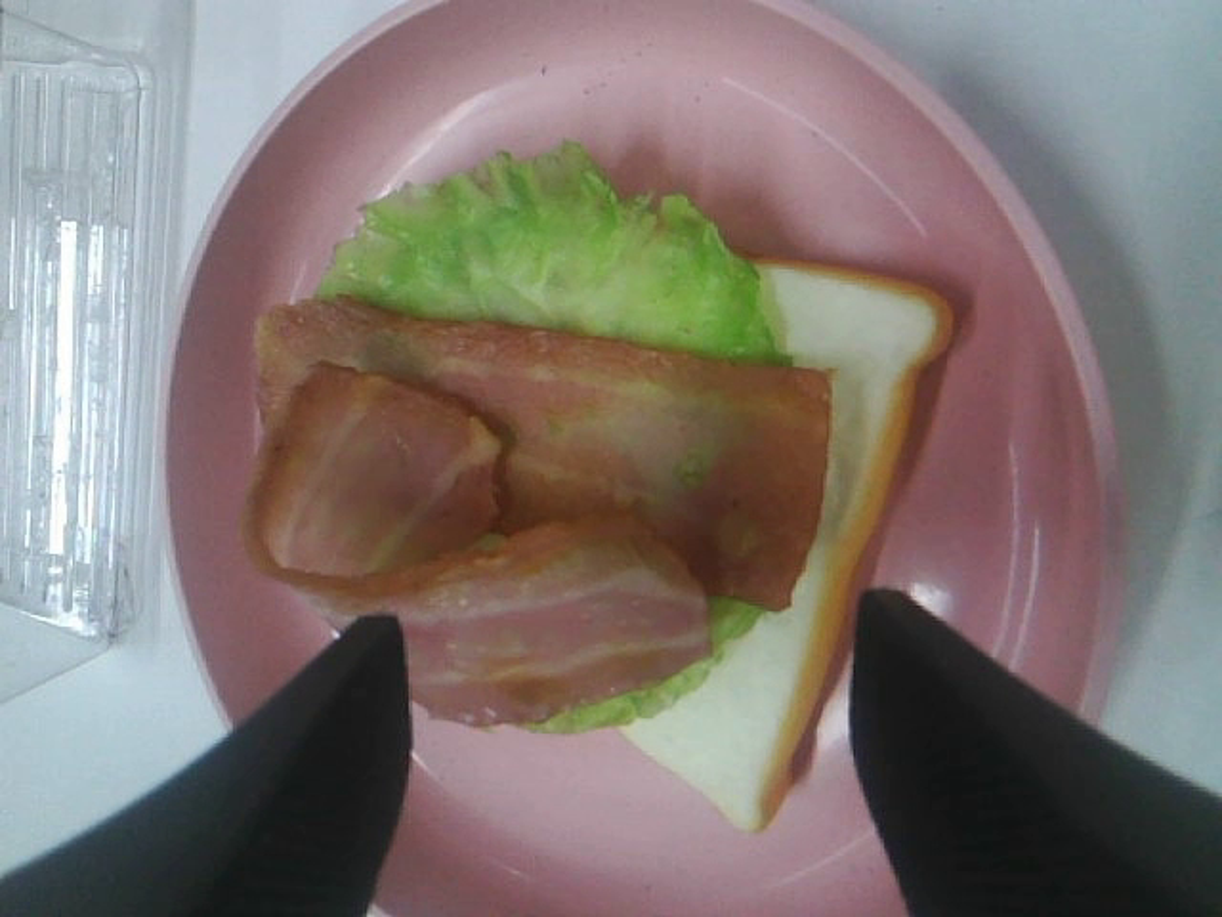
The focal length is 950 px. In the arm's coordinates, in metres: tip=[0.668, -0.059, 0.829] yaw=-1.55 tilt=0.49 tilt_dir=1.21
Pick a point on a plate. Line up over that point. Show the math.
Plate: pixel (760, 109)
Going straight down, the gripper lands at: (735, 555)
Error right in the image ≈ -0.008 m (measured parallel to the ground, though from here the point appears right of the landing spot)
Error up in the image ≈ 0.077 m
Image right, in the arm's axes = (cos(yaw), sin(yaw)) = (cos(-1.55), sin(-1.55)) = (0.021, -1.000)
Image up, in the arm's axes = (-sin(yaw), cos(yaw)) = (1.000, 0.021)
Move = error right · image right + error up · image up = -0.008 · (0.021, -1.000) + 0.077 · (1.000, 0.021) = (0.077, 0.010) m
Target = tip + move = (0.668, -0.059) + (0.077, 0.010) = (0.745, -0.049) m
Length of the move = √(0.077² + 0.010²) = 0.078 m
Lined up before the move (within 0.02 m)? 0.078 ≥ 0.02, so no
